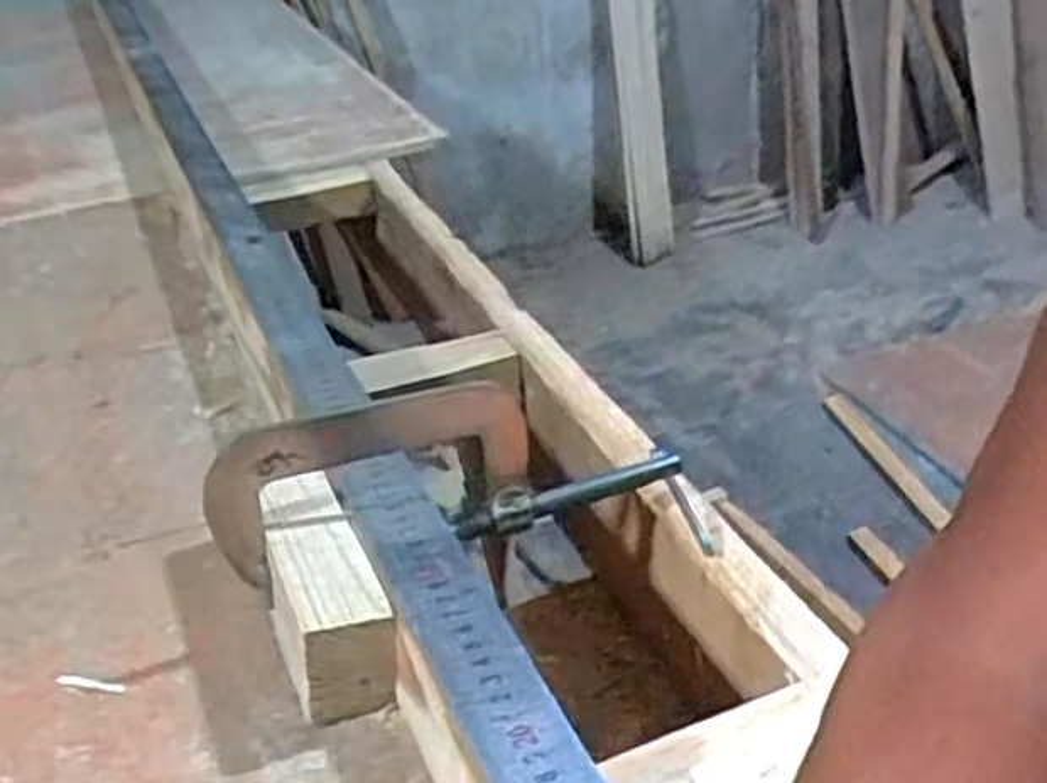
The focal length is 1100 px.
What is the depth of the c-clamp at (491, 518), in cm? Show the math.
Edges: (203, 509), (680, 457)
Physical size ≈ 22.3 cm
Size in pixels = √((680 − 203)² + (509 − 457)²) = 480 px
Depth = focal length × physical size ÷ size in pixels = 1100 × 22.3 ÷ 480 = 51.1 cm
